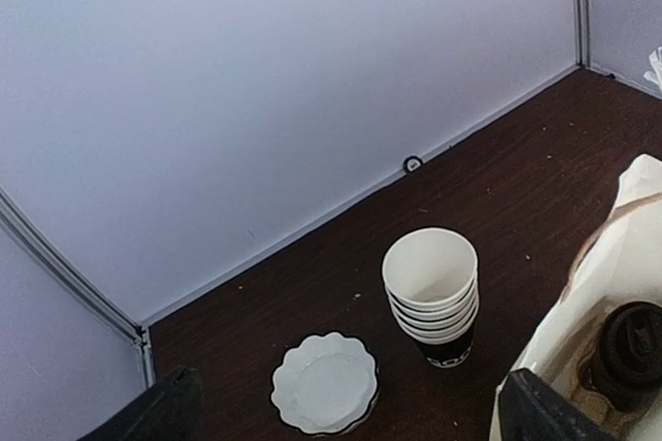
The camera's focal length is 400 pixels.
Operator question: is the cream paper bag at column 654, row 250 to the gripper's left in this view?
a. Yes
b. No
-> b
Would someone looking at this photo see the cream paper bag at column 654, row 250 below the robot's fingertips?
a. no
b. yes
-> a
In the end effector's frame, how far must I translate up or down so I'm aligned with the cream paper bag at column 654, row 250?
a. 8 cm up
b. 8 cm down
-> b
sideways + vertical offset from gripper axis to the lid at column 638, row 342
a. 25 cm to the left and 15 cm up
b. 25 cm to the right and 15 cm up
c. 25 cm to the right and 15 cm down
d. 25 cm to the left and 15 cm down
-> c
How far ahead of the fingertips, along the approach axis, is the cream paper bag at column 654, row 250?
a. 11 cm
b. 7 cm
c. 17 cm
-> c
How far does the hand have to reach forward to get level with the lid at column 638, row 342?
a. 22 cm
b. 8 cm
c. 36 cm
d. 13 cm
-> d
